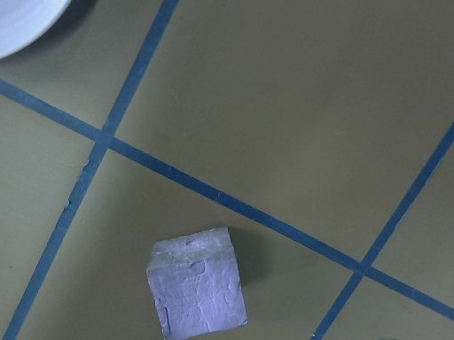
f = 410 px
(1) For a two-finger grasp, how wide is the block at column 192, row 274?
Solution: 6.1 cm.
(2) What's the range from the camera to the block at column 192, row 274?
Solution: 28.3 cm.
